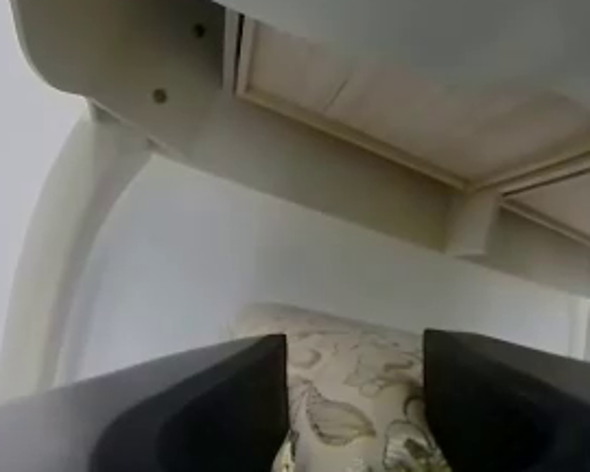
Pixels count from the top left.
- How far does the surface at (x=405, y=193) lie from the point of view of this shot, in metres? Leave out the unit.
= 0.43
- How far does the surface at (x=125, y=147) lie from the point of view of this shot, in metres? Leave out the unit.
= 0.33
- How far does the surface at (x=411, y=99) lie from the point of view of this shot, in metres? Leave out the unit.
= 0.26
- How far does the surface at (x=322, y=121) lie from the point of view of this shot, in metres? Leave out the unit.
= 0.36
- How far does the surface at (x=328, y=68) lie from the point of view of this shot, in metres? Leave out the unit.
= 0.26
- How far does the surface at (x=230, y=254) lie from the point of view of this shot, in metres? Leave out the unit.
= 0.46
